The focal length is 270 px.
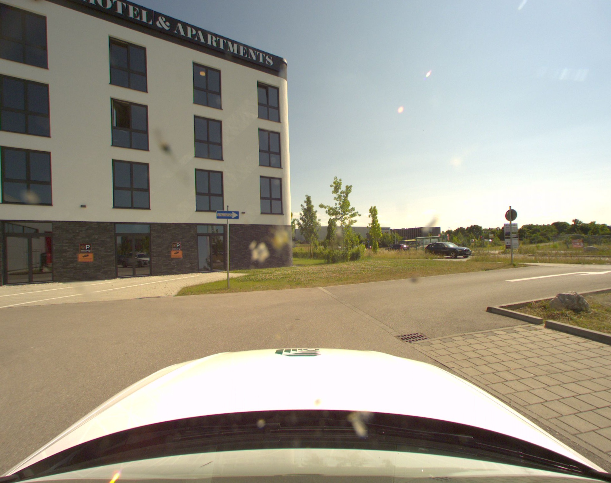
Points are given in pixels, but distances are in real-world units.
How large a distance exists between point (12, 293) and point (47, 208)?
179 inches

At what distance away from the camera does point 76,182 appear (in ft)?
41.5

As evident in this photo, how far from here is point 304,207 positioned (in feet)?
93.2

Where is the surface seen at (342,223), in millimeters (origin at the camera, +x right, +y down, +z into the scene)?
(2950, -1455, 21978)

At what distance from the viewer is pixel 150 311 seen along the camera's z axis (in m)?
6.30

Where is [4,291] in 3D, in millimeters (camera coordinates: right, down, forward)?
(-11574, 1901, 9770)

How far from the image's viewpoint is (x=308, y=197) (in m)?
28.5

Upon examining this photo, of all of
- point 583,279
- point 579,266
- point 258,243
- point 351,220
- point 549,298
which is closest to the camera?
point 549,298

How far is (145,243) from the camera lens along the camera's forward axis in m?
14.4

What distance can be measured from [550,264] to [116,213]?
21710 millimetres

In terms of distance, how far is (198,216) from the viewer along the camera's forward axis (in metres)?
15.6

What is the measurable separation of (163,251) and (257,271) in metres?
5.25

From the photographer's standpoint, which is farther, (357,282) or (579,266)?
(579,266)

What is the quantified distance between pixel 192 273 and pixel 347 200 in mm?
13066

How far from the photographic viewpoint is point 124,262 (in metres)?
13.8

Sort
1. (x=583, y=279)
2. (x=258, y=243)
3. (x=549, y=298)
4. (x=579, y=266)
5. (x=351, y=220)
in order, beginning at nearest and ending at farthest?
(x=549, y=298)
(x=583, y=279)
(x=579, y=266)
(x=258, y=243)
(x=351, y=220)

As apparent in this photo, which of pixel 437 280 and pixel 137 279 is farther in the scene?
pixel 137 279

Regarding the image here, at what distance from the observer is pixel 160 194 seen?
575 inches

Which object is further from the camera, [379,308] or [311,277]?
[311,277]

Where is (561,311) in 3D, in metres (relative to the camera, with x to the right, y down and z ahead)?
(4.85, 1.31, 5.33)

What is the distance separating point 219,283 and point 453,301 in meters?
8.25

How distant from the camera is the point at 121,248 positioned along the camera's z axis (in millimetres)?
13643

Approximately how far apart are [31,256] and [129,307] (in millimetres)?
9703
